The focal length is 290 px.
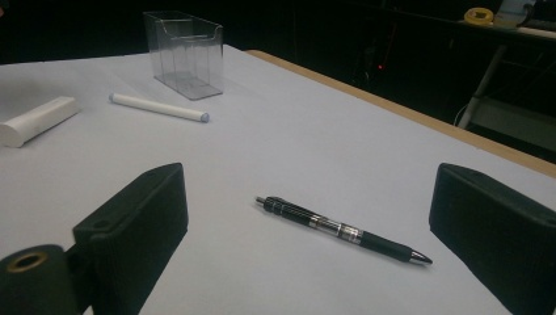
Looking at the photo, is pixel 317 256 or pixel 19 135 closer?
pixel 317 256

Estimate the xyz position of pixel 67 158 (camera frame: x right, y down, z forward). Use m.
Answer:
(-0.212, 0.001, 0.284)

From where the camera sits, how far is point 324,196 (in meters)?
0.273

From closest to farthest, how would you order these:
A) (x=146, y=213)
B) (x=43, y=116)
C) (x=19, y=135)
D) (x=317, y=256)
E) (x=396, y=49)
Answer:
(x=146, y=213) < (x=317, y=256) < (x=19, y=135) < (x=43, y=116) < (x=396, y=49)

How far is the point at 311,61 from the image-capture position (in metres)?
1.808

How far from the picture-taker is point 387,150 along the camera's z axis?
0.359 metres

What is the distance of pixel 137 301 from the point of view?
0.066 m

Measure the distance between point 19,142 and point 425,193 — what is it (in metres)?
0.418

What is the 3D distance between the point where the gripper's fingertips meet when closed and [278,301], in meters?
0.111

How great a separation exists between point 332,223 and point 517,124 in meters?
1.713

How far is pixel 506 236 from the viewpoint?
69 millimetres

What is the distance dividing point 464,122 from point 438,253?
5.360 feet

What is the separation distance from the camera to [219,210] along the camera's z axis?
24.4 centimetres

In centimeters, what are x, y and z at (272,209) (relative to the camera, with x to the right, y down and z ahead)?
(-0.5, 4.4, 24.4)

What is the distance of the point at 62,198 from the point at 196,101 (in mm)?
228

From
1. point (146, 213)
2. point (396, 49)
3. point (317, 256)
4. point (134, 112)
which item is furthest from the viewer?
point (396, 49)

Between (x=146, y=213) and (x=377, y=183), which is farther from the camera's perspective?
(x=377, y=183)

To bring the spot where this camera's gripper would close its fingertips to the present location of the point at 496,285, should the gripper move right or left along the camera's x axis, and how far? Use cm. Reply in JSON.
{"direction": "right", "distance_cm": 4.7}

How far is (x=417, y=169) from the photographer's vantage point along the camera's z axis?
0.329 metres

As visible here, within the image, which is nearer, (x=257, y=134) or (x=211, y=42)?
(x=257, y=134)

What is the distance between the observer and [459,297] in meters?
0.196

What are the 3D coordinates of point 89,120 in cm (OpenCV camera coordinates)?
(-23.2, -4.6, 34.9)

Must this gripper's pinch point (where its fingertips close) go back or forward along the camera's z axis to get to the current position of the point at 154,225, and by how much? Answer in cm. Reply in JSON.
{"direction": "back", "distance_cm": 4.0}

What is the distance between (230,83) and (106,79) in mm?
198

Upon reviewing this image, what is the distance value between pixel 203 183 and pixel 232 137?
92 mm

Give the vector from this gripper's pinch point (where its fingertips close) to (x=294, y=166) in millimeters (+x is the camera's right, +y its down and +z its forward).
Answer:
(9, 3, 199)

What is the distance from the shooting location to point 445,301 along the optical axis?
0.631 feet
